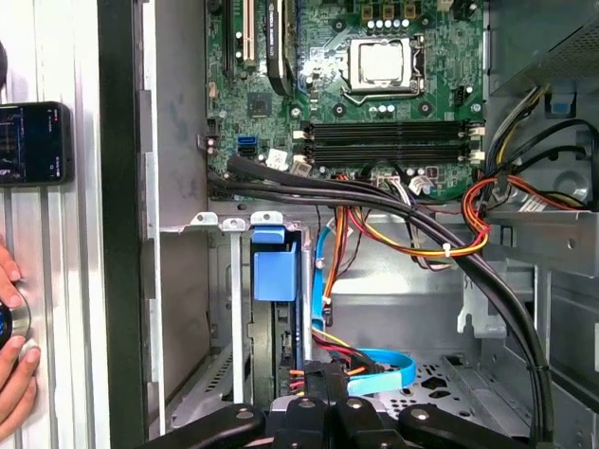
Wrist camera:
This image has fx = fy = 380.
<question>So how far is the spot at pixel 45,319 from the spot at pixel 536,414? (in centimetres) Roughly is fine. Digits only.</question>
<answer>43</answer>
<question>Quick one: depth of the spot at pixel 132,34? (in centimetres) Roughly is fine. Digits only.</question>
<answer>19</answer>
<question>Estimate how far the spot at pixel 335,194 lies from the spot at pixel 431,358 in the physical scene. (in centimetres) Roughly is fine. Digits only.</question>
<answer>20</answer>
